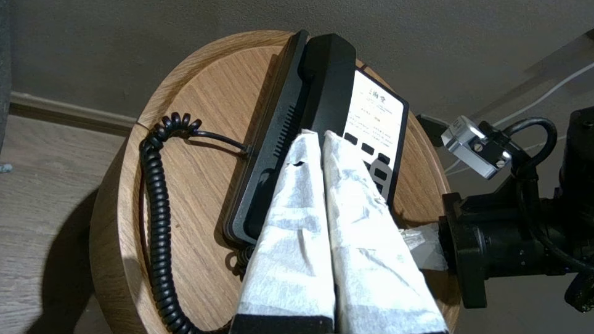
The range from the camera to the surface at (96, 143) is 33.5 inches.
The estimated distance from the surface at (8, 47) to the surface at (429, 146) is 22.8 inches.
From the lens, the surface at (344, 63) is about 14.2 inches away.
